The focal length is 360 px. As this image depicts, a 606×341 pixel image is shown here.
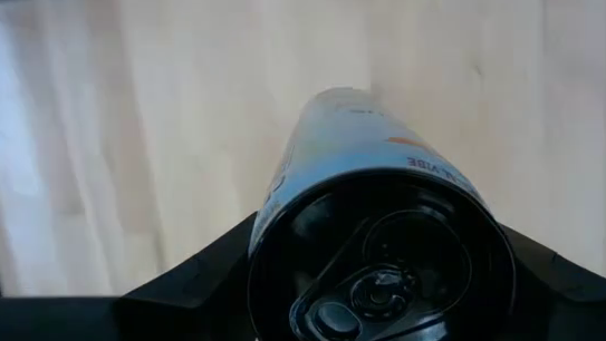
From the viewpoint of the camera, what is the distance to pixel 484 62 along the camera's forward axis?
0.294 m

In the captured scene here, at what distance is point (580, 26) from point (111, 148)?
0.452m

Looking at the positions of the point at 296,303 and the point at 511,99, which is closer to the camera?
the point at 296,303

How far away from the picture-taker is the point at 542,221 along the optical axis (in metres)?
0.309

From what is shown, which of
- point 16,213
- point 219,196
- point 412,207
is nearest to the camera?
point 412,207

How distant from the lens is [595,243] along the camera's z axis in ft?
0.993

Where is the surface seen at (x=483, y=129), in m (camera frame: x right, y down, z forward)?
(0.157, -0.035, 0.305)

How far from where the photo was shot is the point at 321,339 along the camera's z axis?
2.97 inches

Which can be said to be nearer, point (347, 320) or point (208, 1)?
point (347, 320)

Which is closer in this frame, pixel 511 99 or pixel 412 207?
pixel 412 207

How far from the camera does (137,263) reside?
1.360 ft

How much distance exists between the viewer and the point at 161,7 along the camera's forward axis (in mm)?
349

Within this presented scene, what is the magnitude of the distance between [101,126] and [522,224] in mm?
428

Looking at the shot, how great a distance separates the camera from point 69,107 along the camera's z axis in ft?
1.292

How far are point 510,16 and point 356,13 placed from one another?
126 mm

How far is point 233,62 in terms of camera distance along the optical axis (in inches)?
13.53

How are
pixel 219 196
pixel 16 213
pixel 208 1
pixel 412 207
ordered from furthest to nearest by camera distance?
pixel 16 213 → pixel 219 196 → pixel 208 1 → pixel 412 207

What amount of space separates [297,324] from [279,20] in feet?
0.993

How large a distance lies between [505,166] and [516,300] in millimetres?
289

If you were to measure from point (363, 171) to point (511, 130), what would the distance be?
28.5 centimetres

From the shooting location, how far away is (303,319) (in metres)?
0.075

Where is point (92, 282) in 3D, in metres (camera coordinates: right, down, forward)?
(-0.246, 0.131, 0.435)

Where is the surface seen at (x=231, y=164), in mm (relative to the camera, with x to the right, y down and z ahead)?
(-71, -6, 365)
